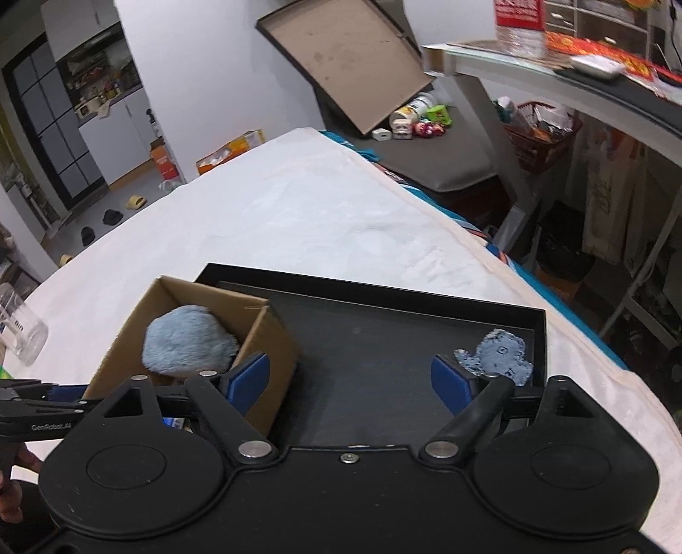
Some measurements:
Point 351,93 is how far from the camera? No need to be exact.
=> About 69 cm
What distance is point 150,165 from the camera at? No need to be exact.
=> About 223 cm
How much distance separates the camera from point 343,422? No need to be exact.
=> About 27 cm
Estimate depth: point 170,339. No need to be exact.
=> About 26 cm
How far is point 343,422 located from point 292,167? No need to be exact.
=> About 52 cm
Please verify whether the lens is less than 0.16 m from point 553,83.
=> No
